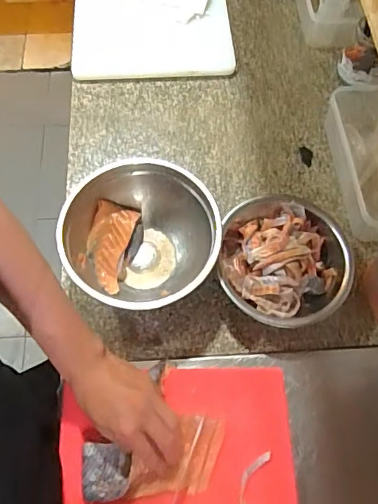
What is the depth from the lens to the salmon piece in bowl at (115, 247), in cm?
71.0
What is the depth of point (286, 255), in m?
0.647
